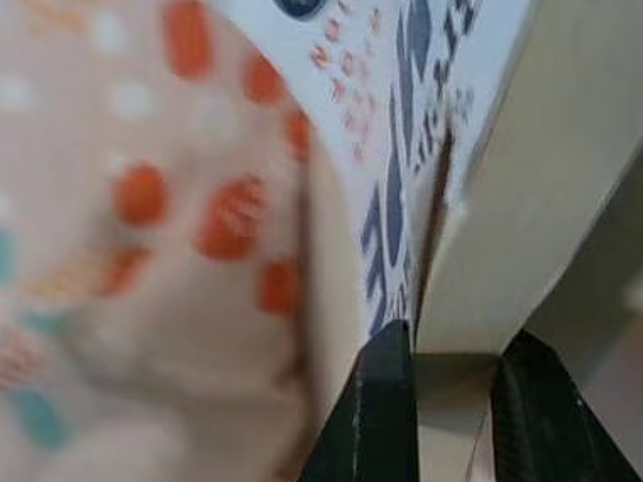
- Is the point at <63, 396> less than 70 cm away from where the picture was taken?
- Yes.
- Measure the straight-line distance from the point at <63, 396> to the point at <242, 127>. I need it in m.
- 0.145 m.
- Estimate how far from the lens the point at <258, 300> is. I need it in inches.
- 12.2 in.
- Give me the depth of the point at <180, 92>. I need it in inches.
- 12.4 in.
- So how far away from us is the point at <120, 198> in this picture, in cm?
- 31.5 cm.
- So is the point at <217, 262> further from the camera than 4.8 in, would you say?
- Yes.
